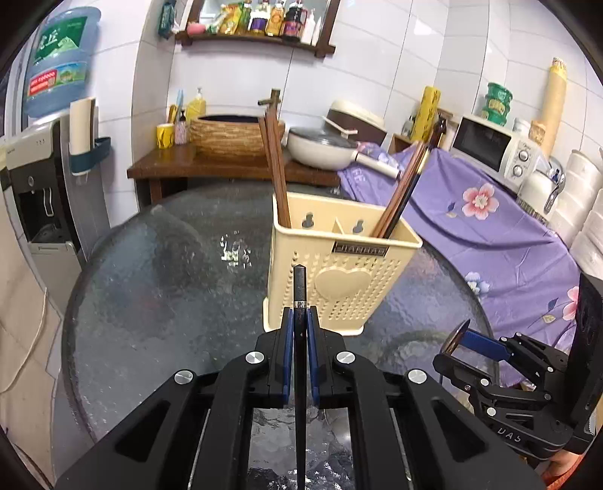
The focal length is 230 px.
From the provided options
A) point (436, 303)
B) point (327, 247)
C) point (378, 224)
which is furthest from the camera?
point (436, 303)

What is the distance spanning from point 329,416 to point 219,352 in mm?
143

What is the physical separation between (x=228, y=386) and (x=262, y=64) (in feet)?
4.09

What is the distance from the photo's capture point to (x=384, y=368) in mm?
259

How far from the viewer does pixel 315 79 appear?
935mm

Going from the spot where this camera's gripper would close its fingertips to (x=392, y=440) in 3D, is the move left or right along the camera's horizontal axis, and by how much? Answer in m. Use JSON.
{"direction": "right", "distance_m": 0.024}

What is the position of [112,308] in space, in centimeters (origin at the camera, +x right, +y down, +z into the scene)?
(-26.1, 7.6, 23.5)

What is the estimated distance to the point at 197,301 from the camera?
288 mm

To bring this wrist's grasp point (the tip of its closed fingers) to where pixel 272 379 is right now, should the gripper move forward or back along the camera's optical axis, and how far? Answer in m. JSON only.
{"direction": "back", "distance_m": 0.057}

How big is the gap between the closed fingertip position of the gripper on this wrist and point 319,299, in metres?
0.11

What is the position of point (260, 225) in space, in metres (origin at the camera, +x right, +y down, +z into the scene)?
(-0.082, -0.056, 0.466)

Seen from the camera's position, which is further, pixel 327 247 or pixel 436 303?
pixel 436 303

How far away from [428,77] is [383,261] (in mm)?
1518

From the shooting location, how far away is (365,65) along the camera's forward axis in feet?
2.98

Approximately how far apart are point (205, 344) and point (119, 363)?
0.12m

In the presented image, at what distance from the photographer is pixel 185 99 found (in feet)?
2.80

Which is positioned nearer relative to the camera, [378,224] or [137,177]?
[378,224]

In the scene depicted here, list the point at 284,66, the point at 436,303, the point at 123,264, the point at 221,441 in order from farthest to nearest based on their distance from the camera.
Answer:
the point at 284,66 → the point at 436,303 → the point at 123,264 → the point at 221,441

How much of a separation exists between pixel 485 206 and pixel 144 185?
1.35m

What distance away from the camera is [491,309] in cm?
54.7

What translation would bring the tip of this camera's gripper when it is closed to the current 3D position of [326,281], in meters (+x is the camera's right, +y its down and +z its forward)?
(0.025, -0.009, 0.085)

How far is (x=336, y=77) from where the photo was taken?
3.092 ft

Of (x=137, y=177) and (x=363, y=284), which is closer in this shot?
(x=363, y=284)

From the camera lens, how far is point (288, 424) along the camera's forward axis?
0.616 feet

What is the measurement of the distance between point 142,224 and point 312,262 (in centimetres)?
39.0

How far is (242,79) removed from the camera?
866 millimetres

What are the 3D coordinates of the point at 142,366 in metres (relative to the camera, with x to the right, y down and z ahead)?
(-0.180, 0.129, 0.193)
